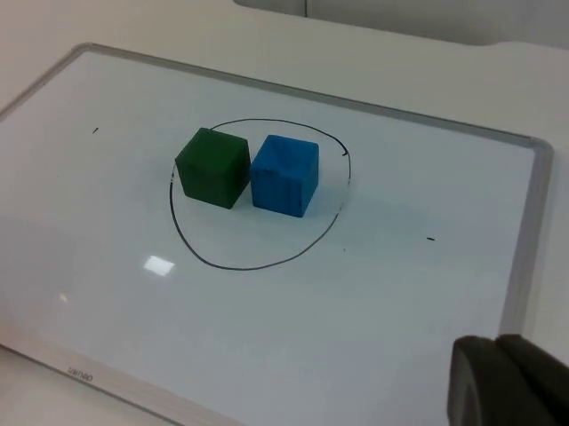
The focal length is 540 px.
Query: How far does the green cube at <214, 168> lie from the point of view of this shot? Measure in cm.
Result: approximately 48.2 cm
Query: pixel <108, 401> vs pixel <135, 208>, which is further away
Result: pixel <135, 208>
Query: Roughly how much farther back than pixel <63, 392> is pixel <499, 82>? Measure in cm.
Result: approximately 23.5 cm
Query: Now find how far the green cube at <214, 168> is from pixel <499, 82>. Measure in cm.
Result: approximately 37.1 cm
